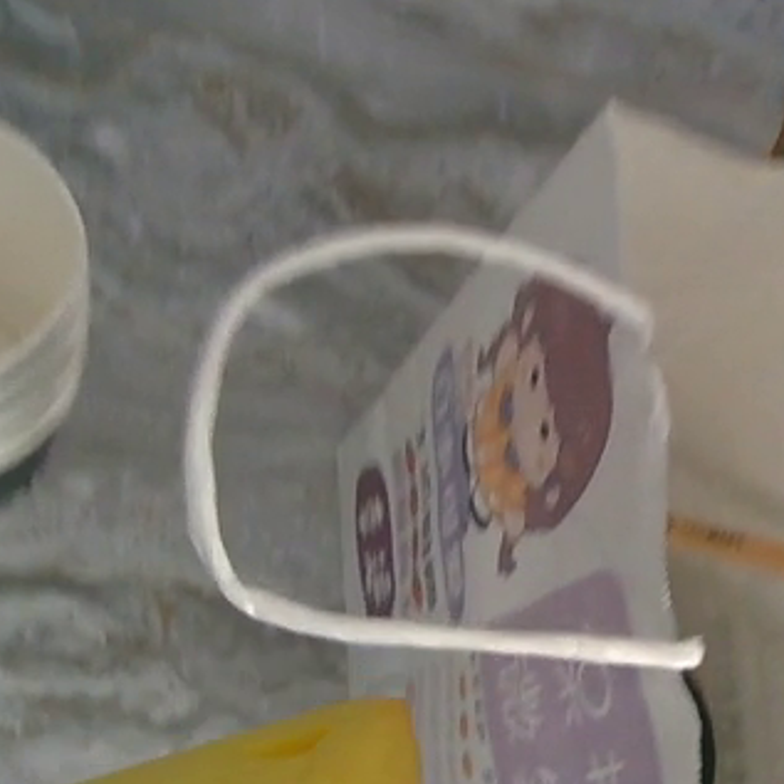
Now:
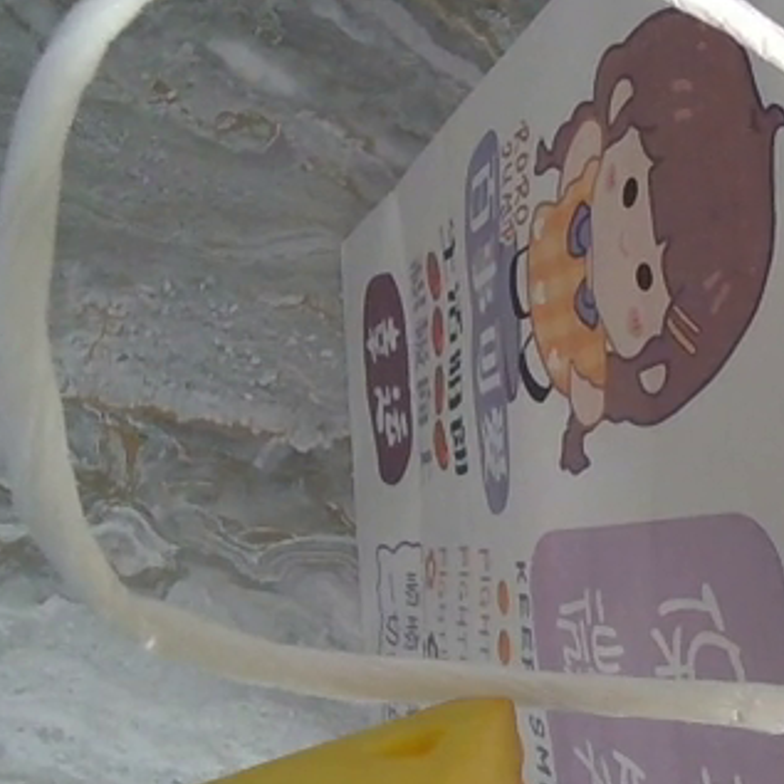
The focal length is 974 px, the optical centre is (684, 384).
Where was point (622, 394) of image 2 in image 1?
[535, 511]
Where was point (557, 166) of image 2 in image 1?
[491, 366]
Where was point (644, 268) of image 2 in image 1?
[544, 425]
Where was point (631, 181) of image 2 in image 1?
[535, 370]
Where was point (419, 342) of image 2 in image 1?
[399, 512]
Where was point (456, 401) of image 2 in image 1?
[427, 549]
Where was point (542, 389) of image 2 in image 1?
[485, 520]
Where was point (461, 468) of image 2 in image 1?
[432, 601]
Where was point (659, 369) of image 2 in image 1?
[556, 488]
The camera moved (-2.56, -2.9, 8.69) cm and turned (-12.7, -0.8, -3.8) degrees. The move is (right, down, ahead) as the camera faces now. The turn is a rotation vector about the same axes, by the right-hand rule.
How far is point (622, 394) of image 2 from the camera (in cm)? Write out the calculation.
In image 1: (535, 511)
Lens distortion: small
With the camera's turn undone = (535, 511) rotated by (12.7, 0.8, 3.8) degrees = (548, 285)
Shift in y = 285 - 394 = -109 px
Pixels from centre = 285 - 384 = -99 px
Depth = (focal length × move down - pixels from centre × move ahead) / shift = (974 × (-2.9) - (-99) × 8.69) / (-109) = (-2824.6 - (-860.31)) / (-109) = -1964.29 / (-109) = 18.0 cm
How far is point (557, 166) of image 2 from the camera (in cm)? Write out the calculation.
In image 1: (491, 366)
Lens distortion: small
With the camera's turn undone = (491, 366) rotated by (12.7, 0.8, 3.8) degrees = (508, 133)
Shift in x = 508 - 557 = -49 px
Pixels from centre = 508 - 684 = -176 px
Depth = (focal length × move right - pixels from centre × move ahead) / shift = (974 × (-2.56) - (-176) × 8.69) / (-49) = (-2493.44 - (-1529.44)) / (-49) = -964 / (-49) = 19.7 cm
